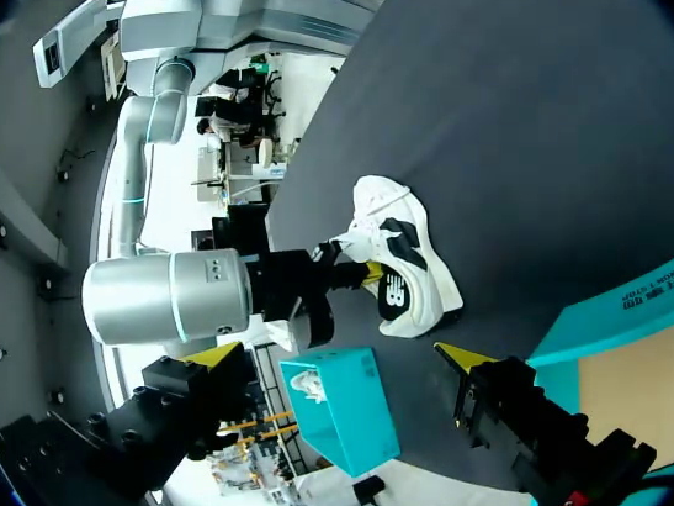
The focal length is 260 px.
[INFO] camera depth of the spot at column 484, row 177: 0.294 m
[INFO] the spot at column 413, row 247 distance from lens: 0.366 m
[INFO] the spot at column 194, row 225 distance from lens: 3.175 m
[INFO] closest between the spot at column 558, row 204 and the spot at column 258, row 95: The spot at column 558, row 204
